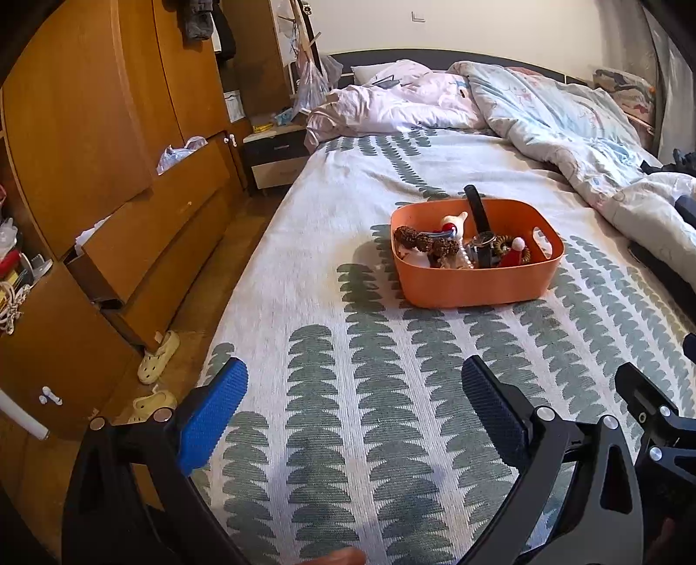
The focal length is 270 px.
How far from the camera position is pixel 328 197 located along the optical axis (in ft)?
1.714

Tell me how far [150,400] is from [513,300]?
3.237ft

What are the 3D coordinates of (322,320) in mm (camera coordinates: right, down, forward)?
(-30, 41, 293)

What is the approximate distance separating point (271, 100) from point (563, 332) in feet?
6.451

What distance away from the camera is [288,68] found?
4.295 feet

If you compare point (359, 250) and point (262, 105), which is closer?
point (359, 250)

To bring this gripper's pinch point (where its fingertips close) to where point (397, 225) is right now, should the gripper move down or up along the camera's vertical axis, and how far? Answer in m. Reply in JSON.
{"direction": "up", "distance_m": 0.110}

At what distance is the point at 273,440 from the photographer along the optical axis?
190 mm

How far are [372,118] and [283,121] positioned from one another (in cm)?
91.6

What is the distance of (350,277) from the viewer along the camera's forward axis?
34.2 cm

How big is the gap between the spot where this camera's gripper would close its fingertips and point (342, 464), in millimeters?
111

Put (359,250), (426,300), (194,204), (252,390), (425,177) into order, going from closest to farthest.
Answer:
(252,390) → (426,300) → (359,250) → (425,177) → (194,204)

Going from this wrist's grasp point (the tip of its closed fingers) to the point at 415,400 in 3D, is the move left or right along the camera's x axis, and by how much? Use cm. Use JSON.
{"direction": "right", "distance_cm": 5.8}

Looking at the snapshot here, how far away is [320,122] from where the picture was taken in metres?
0.954

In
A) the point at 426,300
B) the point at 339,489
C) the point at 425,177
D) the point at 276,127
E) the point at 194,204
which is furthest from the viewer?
the point at 276,127

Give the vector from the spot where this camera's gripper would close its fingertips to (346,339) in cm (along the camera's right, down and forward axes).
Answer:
(-0.3, 2.2, 14.0)

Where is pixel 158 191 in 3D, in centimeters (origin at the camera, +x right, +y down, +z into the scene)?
(-62.9, -30.6, 68.6)

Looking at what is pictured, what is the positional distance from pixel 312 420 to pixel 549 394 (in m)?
0.220

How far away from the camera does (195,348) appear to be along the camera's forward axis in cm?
85.0

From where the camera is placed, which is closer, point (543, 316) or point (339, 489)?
point (339, 489)

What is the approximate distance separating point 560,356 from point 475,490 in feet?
0.534

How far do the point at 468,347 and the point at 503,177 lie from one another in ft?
1.510

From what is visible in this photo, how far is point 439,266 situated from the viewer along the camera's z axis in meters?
0.311

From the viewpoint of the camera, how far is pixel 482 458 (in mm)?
160

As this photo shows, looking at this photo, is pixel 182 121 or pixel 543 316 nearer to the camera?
pixel 543 316

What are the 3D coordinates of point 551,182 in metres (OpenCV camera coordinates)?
(0.485, -0.244, 0.478)

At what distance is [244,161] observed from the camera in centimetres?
152.9
